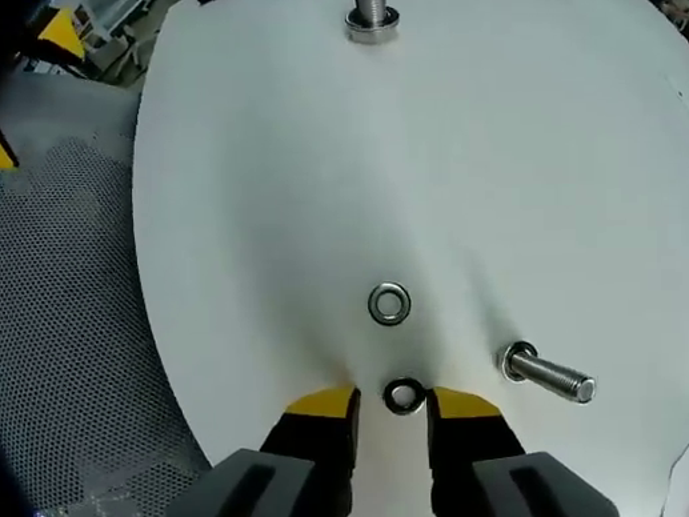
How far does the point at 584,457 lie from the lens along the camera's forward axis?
9.1 centimetres

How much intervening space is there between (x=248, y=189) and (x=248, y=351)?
86mm

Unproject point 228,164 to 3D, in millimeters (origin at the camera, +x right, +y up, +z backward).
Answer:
(-71, 57, -154)

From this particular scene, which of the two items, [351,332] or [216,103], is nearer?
[351,332]

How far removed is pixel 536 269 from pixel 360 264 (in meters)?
0.089

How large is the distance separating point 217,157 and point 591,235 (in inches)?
8.95

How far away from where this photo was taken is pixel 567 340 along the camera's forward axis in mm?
108

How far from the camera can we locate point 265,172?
14.8cm

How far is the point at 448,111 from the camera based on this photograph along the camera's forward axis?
13.8 centimetres

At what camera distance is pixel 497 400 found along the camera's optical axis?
11.1 centimetres

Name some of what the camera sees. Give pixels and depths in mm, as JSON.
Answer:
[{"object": "silver washer", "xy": [389, 304], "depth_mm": 127}, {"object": "small dark washer", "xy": [403, 396], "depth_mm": 119}, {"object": "small bolt", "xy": [549, 375], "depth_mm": 71}]

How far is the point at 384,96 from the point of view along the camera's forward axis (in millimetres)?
145

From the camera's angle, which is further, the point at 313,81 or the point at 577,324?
the point at 313,81

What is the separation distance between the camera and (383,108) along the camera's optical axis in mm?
144

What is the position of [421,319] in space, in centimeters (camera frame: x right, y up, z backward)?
(3.5, -2.8, -12.3)

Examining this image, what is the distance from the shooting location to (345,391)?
98mm

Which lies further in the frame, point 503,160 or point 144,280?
point 144,280

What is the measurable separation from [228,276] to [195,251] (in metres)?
0.030
